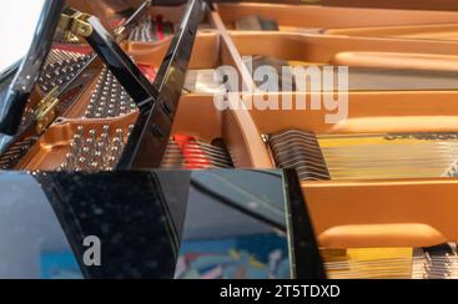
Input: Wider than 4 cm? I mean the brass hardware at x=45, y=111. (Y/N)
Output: N
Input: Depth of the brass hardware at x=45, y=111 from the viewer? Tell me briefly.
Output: 124 cm or so.
